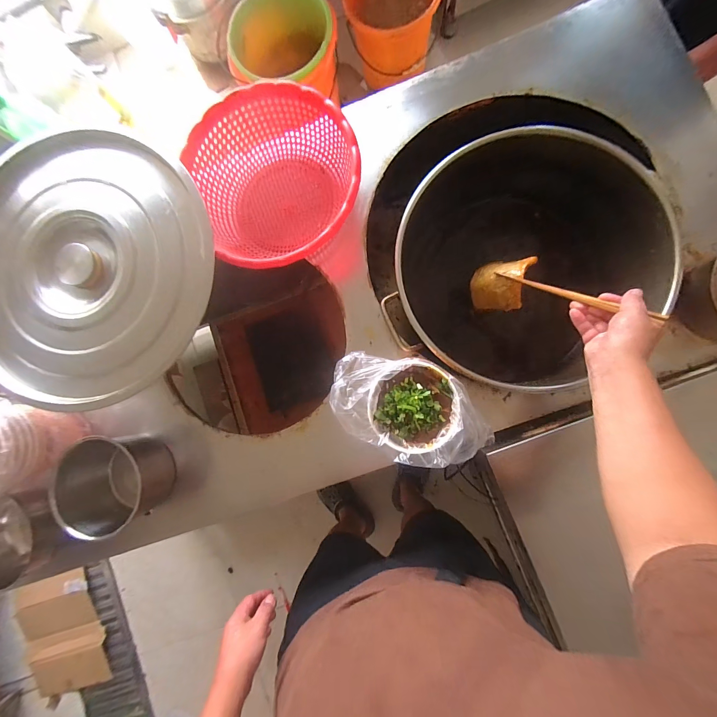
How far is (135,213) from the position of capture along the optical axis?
47.2 centimetres

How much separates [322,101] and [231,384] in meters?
0.62

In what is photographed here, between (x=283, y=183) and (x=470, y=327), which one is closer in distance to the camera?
(x=283, y=183)

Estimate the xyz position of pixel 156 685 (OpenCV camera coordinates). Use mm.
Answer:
(-823, 1333, 1335)

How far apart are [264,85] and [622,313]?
0.62m

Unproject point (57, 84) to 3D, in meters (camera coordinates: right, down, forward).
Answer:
(-1.091, -0.991, 1.186)

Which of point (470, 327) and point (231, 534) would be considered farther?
point (231, 534)

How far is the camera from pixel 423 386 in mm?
470

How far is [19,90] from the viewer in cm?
113.4

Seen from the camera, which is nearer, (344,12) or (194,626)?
(344,12)

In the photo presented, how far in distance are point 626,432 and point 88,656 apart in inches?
87.84

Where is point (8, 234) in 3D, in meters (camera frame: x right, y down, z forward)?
(-0.508, -0.179, 0.476)

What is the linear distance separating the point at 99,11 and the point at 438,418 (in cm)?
206.5

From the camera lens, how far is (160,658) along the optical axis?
1357mm

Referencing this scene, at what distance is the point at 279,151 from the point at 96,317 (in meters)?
0.41

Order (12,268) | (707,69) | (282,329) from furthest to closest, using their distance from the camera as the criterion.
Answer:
(707,69), (282,329), (12,268)

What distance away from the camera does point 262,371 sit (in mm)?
802

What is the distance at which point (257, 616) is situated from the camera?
1.623 ft

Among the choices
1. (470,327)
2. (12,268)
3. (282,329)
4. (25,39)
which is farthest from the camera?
(25,39)

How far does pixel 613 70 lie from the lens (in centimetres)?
58.4

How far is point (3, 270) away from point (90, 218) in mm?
165

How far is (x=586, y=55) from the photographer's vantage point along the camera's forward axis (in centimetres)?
58.2

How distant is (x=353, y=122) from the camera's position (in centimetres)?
60.6
